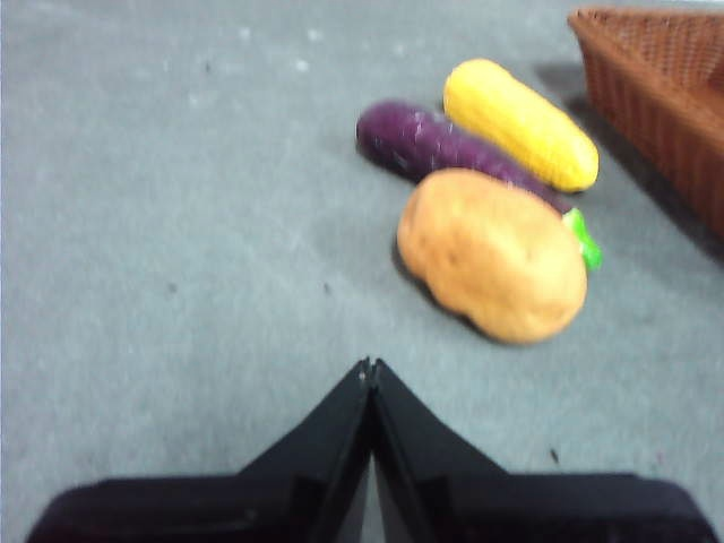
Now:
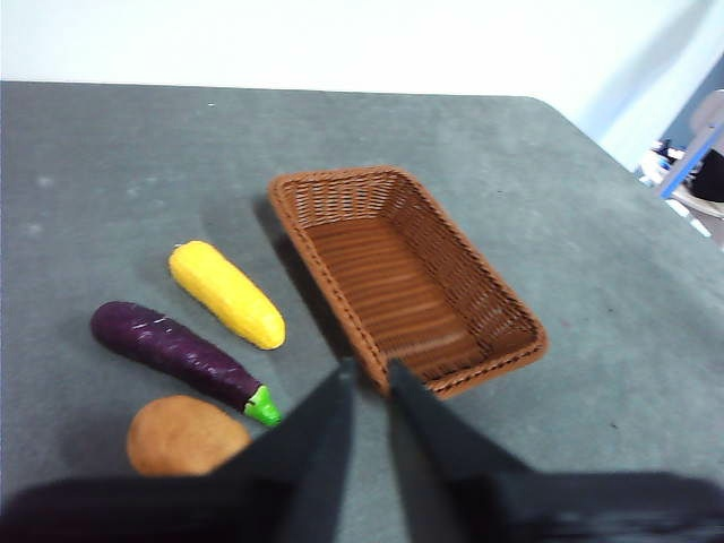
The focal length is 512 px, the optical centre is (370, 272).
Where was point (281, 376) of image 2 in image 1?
[593, 223]
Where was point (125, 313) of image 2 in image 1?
[397, 106]
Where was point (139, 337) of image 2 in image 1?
[414, 134]
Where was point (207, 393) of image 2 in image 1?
hidden
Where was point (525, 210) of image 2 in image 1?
out of view
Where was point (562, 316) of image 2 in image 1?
out of view
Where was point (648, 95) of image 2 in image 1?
out of view
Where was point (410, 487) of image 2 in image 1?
on the gripper
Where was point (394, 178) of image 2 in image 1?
out of view
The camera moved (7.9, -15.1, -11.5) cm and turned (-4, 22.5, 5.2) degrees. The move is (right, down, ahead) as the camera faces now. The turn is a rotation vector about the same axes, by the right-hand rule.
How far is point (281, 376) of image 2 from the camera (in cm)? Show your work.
In image 1: (593, 223)
Lens distortion: small
With the camera's turn undone = (593, 223) rotated by (4, -22.5, -5.2) degrees = (374, 182)
Parallax in y = 182 - 376 = -194 px
Pixels from centre = 182 - 272 = -90 px
Depth = (focal length * move down - pixels from centre * move ahead) / parallax = (512 * (-15.1) - (-90) * (-11.5)) / (-194) = (-7731.2 - 1035) / (-194) = -8766.2 / (-194) = 45.2 cm
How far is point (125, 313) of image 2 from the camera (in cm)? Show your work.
In image 1: (397, 106)
Lens distortion: small
With the camera's turn undone = (397, 106) rotated by (4, -22.5, -5.2) degrees = (168, 60)
Parallax in y = 60 - 313 = -253 px
Pixels from centre = 60 - 272 = -212 px
Depth = (focal length * move down - pixels from centre * move ahead) / parallax = (512 * (-15.1) - (-212) * (-11.5)) / (-253) = (-7731.2 - 2438) / (-253) = -10169.2 / (-253) = 40.2 cm
